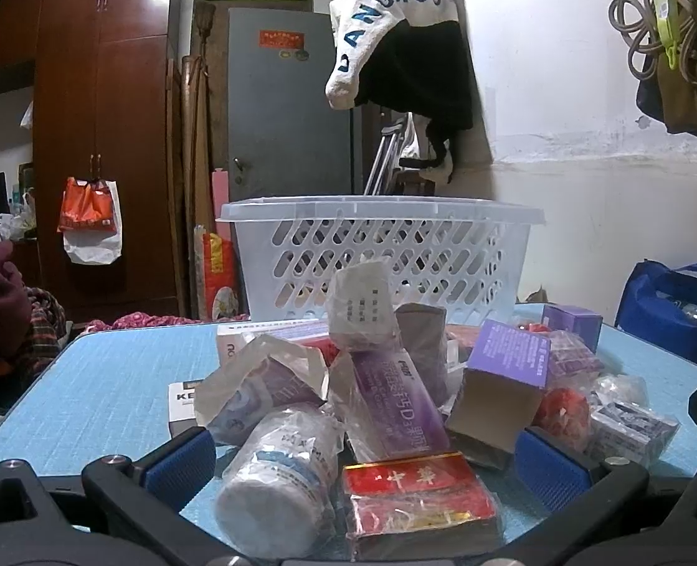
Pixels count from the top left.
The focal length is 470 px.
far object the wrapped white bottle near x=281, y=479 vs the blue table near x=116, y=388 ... The blue table.
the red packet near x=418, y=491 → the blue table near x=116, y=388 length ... 25.8 centimeters.
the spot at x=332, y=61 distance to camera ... 266.3 centimeters.
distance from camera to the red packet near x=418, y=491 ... 17.3 centimeters.
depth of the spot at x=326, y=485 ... 17.2 centimeters.
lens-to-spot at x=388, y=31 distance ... 121.2 centimeters.
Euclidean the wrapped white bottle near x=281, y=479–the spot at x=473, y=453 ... 10.5 centimeters.
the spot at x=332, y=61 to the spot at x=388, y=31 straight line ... 160.4 centimeters.
